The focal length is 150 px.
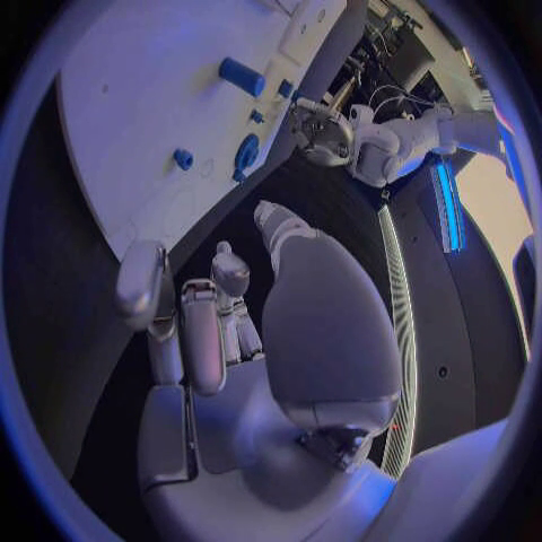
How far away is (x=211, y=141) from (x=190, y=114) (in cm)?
5.5

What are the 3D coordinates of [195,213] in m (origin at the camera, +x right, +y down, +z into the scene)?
(-0.116, -0.074, 0.227)

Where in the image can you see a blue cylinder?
(242, 76)

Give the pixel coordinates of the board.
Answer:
(136, 102)

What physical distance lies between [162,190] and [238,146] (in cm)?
14.9

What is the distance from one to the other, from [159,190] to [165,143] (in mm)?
40

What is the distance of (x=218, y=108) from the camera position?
4.71 inches

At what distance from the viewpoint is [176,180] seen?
13.5 centimetres

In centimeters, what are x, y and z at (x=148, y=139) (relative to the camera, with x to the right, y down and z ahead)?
(-8.6, -7.7, 7.5)

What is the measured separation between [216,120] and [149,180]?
0.287 ft

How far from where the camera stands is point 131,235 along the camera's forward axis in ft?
0.369

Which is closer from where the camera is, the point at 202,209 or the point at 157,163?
the point at 157,163

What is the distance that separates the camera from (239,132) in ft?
0.622

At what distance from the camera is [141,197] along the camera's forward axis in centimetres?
10.2

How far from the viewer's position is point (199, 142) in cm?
12.9

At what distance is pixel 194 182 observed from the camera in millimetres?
171

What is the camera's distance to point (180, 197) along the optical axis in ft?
0.525

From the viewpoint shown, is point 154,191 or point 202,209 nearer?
point 154,191
